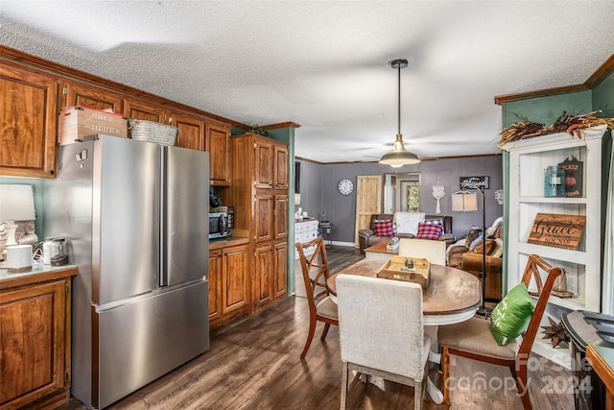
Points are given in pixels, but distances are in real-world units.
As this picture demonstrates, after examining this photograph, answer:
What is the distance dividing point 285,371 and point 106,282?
149cm

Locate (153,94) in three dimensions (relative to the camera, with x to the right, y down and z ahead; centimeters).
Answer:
(-149, -108, 300)

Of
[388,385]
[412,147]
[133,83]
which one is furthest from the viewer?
[412,147]

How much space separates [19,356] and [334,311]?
82.8 inches

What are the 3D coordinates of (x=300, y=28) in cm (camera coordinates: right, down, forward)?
(-4, -106, 185)

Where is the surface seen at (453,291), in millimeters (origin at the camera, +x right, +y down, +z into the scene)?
(1011, 596, 2127)

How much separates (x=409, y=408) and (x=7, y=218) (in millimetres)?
3050

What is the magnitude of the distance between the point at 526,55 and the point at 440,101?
103 centimetres

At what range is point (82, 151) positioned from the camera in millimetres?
2135

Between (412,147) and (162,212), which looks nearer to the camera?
(162,212)

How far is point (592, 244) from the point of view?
247cm

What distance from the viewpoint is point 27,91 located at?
7.00ft

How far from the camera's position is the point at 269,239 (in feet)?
13.0

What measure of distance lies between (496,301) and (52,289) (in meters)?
4.77

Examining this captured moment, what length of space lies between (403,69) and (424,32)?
1.78 ft

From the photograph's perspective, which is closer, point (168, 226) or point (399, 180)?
point (168, 226)

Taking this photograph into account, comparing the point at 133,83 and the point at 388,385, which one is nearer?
the point at 388,385

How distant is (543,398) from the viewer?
2.13 metres

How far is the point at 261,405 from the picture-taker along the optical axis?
2.06 meters

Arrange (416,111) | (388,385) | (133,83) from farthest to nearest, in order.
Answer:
(416,111), (133,83), (388,385)

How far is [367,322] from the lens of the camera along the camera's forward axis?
1.71 metres

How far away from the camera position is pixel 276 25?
5.98 ft

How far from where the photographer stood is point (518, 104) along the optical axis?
310 centimetres
